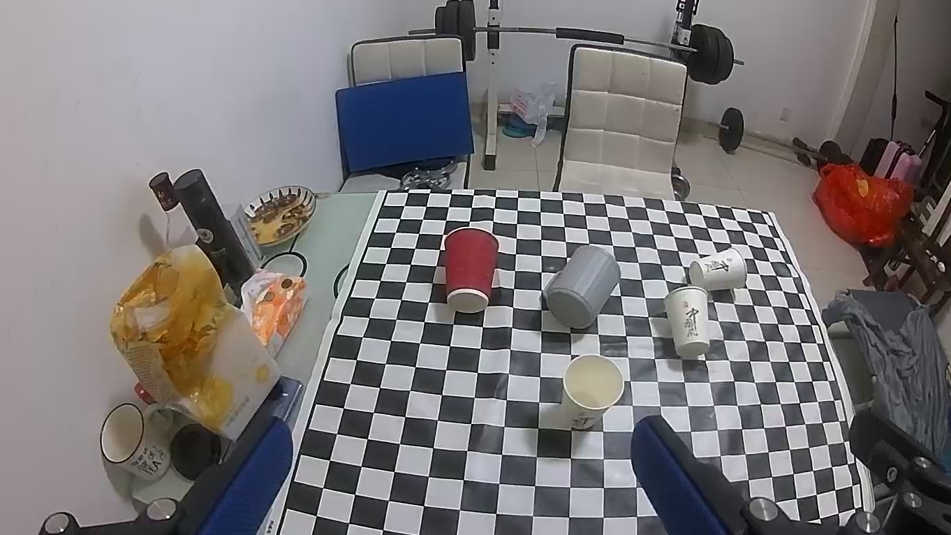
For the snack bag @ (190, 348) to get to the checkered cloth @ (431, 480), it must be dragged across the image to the right.
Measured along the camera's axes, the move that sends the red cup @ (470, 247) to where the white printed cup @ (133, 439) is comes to 48.7 cm to the left, 28.0 cm down and 19.1 cm back.
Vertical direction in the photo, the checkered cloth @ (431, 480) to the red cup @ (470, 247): up.
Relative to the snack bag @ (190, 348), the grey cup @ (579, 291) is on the right in the image.
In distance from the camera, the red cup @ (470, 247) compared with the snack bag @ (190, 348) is farther.
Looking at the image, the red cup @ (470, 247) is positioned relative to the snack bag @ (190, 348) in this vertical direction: up.
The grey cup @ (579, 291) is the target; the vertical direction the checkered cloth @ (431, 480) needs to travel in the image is up.
